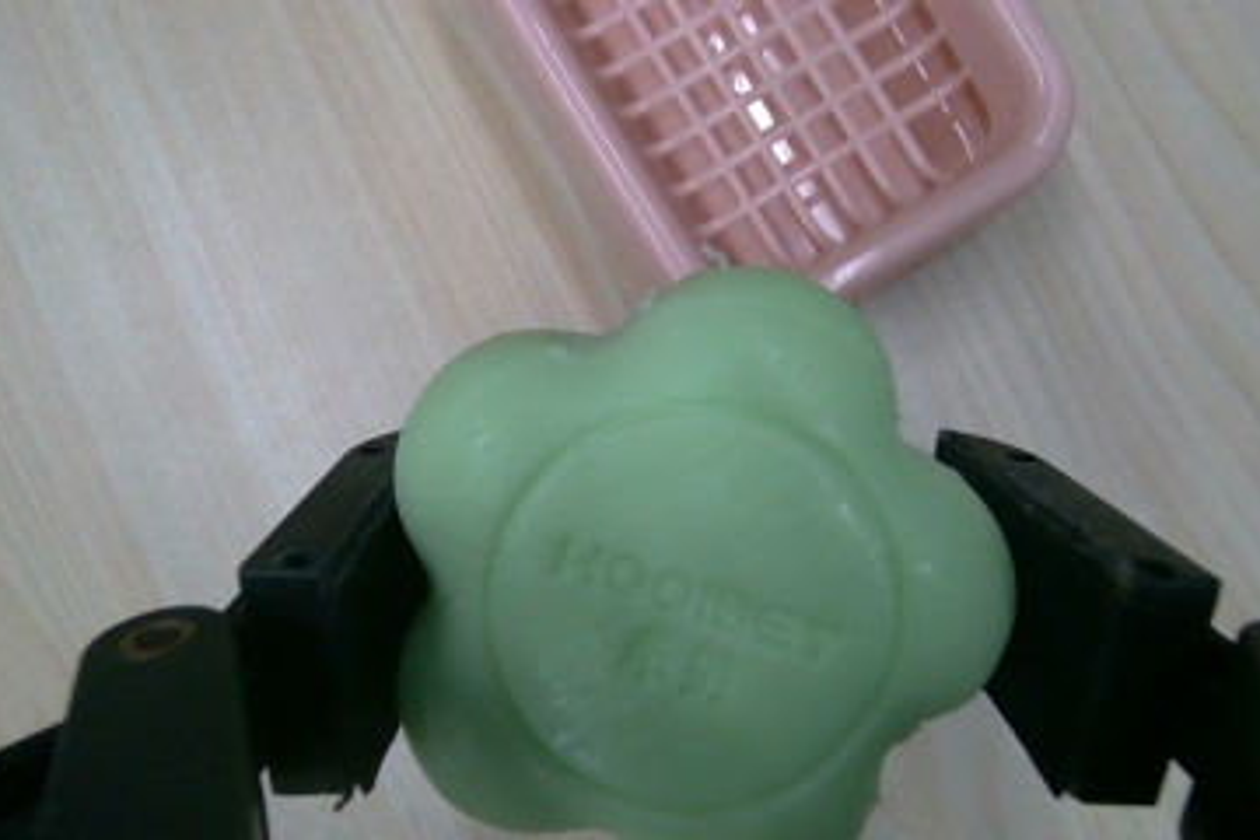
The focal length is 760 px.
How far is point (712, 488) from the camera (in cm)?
6.5
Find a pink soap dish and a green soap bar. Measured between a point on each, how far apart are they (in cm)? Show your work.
Pink soap dish: at (803, 134), depth ≈ 15.4 cm
Green soap bar: at (719, 568), depth ≈ 6.5 cm
Offset across the image ≈ 7.7 cm
Depth offset = 15.4 − 6.5 = 8.9 cm
Straight-line distance = √(offset across the image² + depth offset²) = √(7.7² + 8.9²) = 11.8 cm
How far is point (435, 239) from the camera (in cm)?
17.2
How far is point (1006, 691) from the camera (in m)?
0.08
